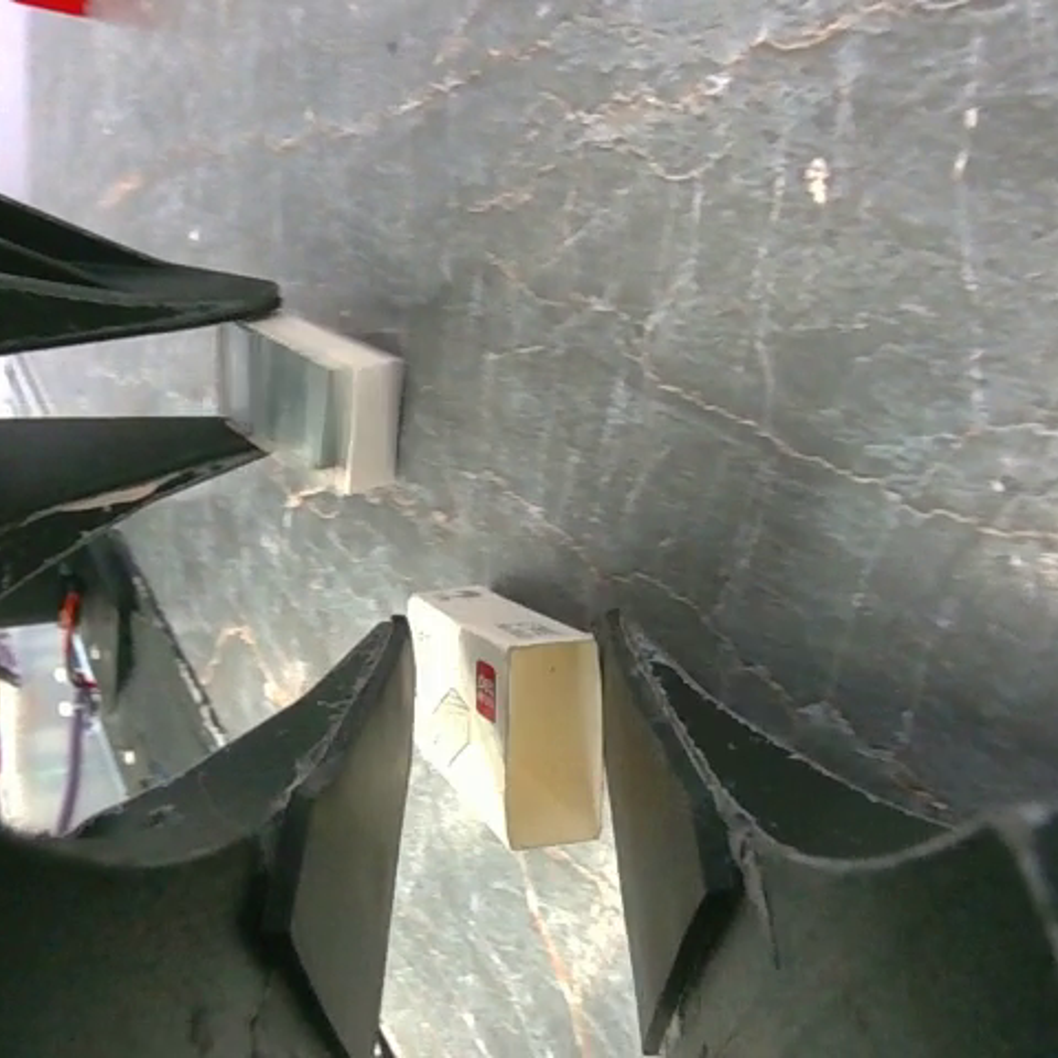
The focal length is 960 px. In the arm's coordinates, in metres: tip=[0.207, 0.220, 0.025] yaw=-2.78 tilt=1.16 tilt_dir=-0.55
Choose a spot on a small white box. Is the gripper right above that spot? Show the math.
Small white box: pixel (510, 737)
Where the gripper would land: (505, 639)
Gap right in the image ~ 0.005 m
Gap up in the image ~ -0.015 m
Image right, in the arm's axes = (cos(yaw), sin(yaw)) = (cos(-2.78), sin(-2.78)) = (-0.935, -0.354)
Image up, in the arm's axes = (-sin(yaw), cos(yaw)) = (0.354, -0.935)
Move = gap right * image right + gap up * image up = 0.005 * (-0.935, -0.354) + (-0.015) * (0.354, -0.935) = (-0.010, 0.012) m
New position = tip + move = (0.207, 0.220) + (-0.010, 0.012) = (0.197, 0.232) m
Length of the move = sqrt((-0.010)**2 + 0.012**2) = 0.016 m
Lined up (within 0.02 m)? 0.016 < 0.02, so yes
